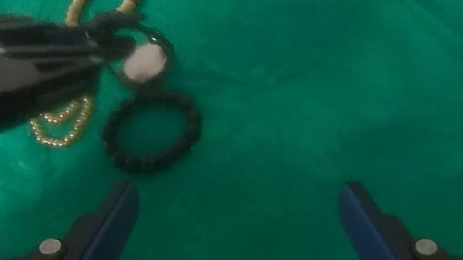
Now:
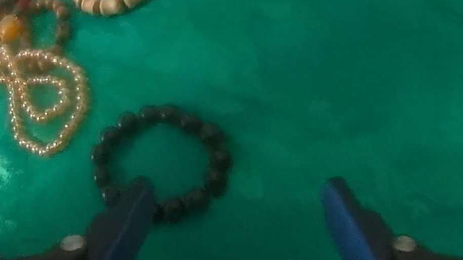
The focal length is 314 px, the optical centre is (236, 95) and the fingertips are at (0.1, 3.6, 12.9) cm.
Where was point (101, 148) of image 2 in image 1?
[108, 129]
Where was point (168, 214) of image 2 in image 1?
[161, 162]
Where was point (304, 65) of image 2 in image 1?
[245, 44]
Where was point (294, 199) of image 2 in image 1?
[249, 133]
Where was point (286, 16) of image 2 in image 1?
[229, 13]
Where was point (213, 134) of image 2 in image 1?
[187, 102]
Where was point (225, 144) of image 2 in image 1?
[196, 106]
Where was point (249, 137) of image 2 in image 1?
[212, 98]
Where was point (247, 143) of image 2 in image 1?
[211, 102]
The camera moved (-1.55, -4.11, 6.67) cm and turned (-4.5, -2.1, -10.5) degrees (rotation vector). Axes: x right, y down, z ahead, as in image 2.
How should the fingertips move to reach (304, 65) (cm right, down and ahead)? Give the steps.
Match in image 1: (245, 44)
Lens distortion: small
Corrected for the turn = (245, 44) rotated by (4.5, 2.1, 10.5) degrees = (268, 22)
Shift in y = 22 - 65 = -43 px
Pixels from centre = 22 - 95 = -73 px
Depth = (focal length * move down - pixels from centre * move ahead) / shift = (314 * (-4.11) - (-73) * 6.67) / (-43) = (-1290.54 - (-486.91)) / (-43) = -803.63 / (-43) = 18.7 cm
Right of the camera = (x - centre x) * depth / focal length = (304 - 236) * 18.7 / 314 = 4.0 cm
Down from the camera = (y - centre y) * depth / focal length = (65 - 95) * 18.7 / 314 = -1.8 cm
From the fingertips = (right, down, depth) - fingertips = (4.0, -1.8, 18.7) - (0.1, 3.6, 12.9) = (3.9, -5.4, 5.8) cm
Between the fingers? no
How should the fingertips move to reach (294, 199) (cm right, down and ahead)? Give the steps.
Match in image 1: (249, 133)
Lens distortion: small
Corrected for the turn = (249, 133) rotated by (4.5, 2.1, 10.5) degrees = (255, 111)
Shift in y = 111 - 199 = -88 px
Pixels from centre = 111 - 95 = 16 px
Depth = (focal length * move down - pixels from centre * move ahead) / shift = (314 * (-4.11) - 16 * 6.67) / (-88) = (-1290.54 - 106.72) / (-88) = -1397.26 / (-88) = 15.9 cm
Right of the camera ≈ 3.0 cm
Down from the camera ≈ 5.5 cm
From the fingertips = (right, down, depth) - fingertips = (3.0, 5.5, 15.9) - (0.1, 3.6, 12.9) = (2.9, 1.9, 3.0) cm
Between the fingers? no
